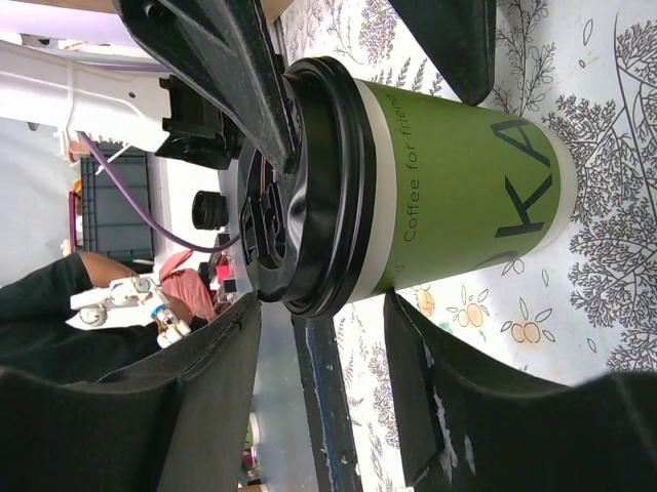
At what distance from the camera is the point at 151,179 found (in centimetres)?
230.2

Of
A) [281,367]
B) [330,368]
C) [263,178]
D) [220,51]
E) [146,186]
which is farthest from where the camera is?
[146,186]

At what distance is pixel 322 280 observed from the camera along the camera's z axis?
4.87 inches

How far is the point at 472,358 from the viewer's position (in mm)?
87

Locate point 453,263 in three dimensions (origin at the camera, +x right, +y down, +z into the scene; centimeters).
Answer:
(4.5, 0.5, 14.5)

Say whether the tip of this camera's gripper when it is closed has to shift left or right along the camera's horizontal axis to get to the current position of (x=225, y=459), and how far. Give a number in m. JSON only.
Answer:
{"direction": "left", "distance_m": 0.022}

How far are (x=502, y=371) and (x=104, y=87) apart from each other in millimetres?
415

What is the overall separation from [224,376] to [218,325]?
0.023 m

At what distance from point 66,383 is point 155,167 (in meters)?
1.676

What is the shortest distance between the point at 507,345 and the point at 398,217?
4.78 inches

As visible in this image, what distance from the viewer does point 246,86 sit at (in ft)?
0.390

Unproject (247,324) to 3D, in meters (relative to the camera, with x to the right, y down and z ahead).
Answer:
(-0.023, 0.021, 0.115)

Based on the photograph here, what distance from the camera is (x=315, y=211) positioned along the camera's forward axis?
11.4 centimetres

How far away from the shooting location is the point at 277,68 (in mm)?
114

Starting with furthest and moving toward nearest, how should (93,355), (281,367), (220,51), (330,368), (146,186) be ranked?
(146,186)
(93,355)
(281,367)
(330,368)
(220,51)

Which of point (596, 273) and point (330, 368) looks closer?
point (596, 273)

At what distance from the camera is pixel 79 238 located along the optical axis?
2.151 metres

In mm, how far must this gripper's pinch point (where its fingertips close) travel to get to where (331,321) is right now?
270

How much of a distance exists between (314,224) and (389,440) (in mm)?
260

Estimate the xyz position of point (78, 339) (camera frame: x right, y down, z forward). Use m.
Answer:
(-0.602, 0.215, 0.961)

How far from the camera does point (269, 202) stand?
149 mm

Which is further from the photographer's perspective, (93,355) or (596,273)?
(93,355)

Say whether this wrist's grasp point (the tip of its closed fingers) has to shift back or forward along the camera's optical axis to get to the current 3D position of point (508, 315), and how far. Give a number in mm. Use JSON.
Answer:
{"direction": "forward", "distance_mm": 50}

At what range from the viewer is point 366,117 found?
11.7 centimetres

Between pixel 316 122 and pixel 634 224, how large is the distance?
12.1cm

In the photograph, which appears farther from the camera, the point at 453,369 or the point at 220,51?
the point at 220,51

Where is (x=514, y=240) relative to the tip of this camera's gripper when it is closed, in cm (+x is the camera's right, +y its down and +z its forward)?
(7.3, -2.3, 0.5)
